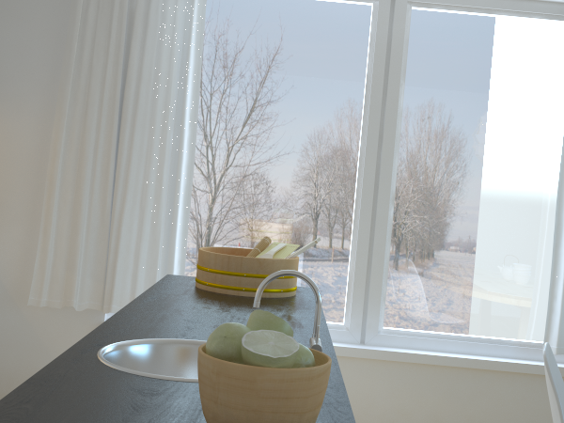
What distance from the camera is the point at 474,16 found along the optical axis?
444cm

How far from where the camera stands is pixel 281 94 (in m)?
4.46

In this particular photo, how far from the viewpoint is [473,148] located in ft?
14.6

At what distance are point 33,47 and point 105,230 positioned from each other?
105 centimetres

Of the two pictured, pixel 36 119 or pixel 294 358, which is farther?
pixel 36 119

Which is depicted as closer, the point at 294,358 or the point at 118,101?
the point at 294,358

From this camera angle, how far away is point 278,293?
298 centimetres

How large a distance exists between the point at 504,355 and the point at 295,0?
2204 millimetres

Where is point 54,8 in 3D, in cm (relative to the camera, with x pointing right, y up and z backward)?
(-120, 107, -436)

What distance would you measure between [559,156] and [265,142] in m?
1.59

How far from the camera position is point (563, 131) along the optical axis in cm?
446

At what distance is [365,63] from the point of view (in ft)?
14.6

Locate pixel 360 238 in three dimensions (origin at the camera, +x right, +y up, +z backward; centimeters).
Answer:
(42, -14, -445)

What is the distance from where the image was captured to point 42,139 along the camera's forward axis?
4.38 meters

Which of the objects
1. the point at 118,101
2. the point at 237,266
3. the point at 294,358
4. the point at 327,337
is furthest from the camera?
the point at 118,101

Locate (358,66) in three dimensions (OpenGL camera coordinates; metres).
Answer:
(0.41, 0.78, -4.45)

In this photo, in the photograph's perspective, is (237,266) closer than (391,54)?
Yes

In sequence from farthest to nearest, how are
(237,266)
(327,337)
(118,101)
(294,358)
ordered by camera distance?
1. (118,101)
2. (237,266)
3. (327,337)
4. (294,358)

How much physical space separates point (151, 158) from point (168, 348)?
2.37 m

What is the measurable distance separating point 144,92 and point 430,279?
5.93 feet

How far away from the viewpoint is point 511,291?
449 cm

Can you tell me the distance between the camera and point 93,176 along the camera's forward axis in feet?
14.1

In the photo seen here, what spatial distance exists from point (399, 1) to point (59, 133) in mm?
1926
